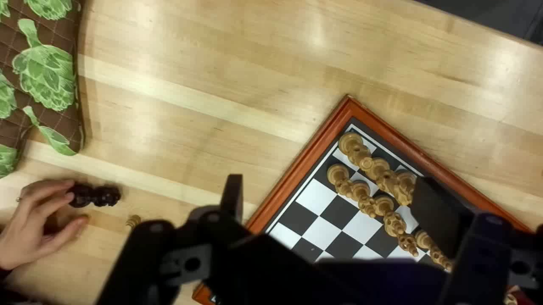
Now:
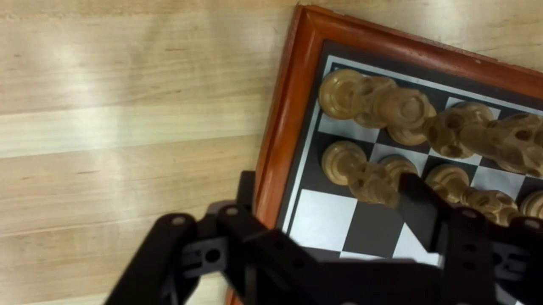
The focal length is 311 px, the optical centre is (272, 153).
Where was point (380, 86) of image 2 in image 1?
[362, 150]
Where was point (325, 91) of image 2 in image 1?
[343, 139]
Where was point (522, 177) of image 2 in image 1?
hidden
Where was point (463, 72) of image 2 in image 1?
[411, 156]
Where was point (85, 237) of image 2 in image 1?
[201, 158]
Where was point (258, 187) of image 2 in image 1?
[293, 169]
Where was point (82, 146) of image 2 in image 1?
[222, 116]
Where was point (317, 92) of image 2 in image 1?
[339, 137]
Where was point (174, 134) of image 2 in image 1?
[265, 128]
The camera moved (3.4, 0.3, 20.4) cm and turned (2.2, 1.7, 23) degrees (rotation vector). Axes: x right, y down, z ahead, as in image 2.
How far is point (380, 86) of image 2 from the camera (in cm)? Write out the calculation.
In image 1: (362, 150)
Lens distortion: small
Without the rotation = (362, 150) rotated by (-2.2, -1.7, -23) degrees = (346, 129)
Disparity in y = 129 − 86 = 43 px
Pixels from centre = 129 − 153 = -24 px
Depth = (focal length × move down − pixels from centre × move ahead) / disparity = (311 × 0.3 − (-24) × 20.4) / 43 = (93.3 − (-489.6)) / 43 = 582.9 / 43 = 13.6 cm
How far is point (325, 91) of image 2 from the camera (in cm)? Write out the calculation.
In image 1: (343, 139)
Lens distortion: small
Without the rotation = (343, 139) rotated by (-2.2, -1.7, -23) degrees = (325, 126)
Disparity in y = 126 − 91 = 35 px
Pixels from centre = 126 − 153 = -27 px
Depth = (focal length × move down − pixels from centre × move ahead) / disparity = (311 × 0.3 − (-27) × 20.4) / 35 = (93.3 − (-550.8)) / 35 = 644.1 / 35 = 18.4 cm
